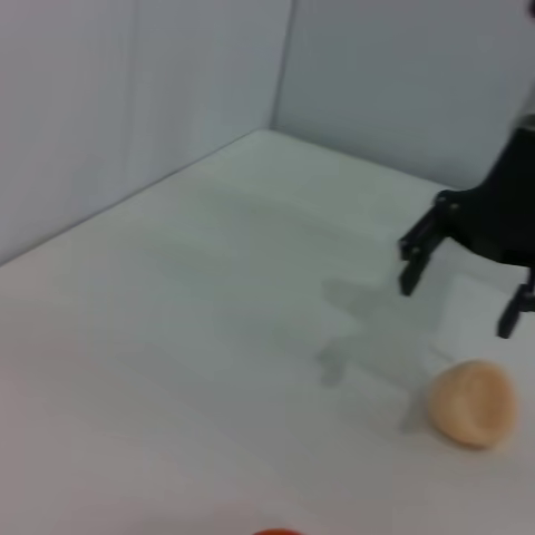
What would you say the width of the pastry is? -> 57 millimeters or so.
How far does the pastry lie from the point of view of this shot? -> Around 445 millimeters.
